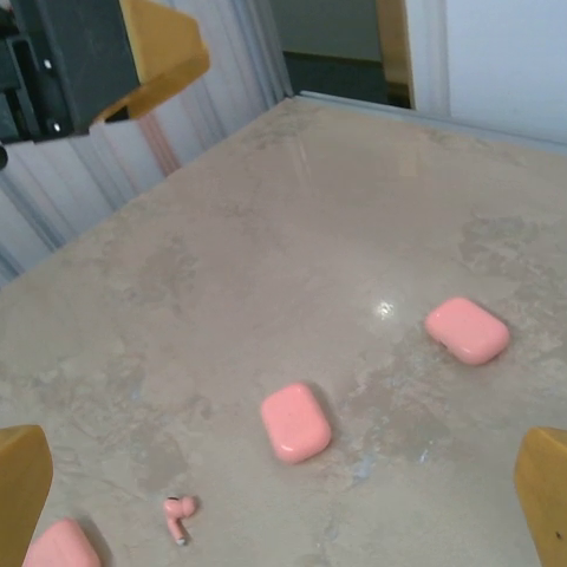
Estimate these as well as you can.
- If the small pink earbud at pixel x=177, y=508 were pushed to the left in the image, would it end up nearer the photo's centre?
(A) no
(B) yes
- A
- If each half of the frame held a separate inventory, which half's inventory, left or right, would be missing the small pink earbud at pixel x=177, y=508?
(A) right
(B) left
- A
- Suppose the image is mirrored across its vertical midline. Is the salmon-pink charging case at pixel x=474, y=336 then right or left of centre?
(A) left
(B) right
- A
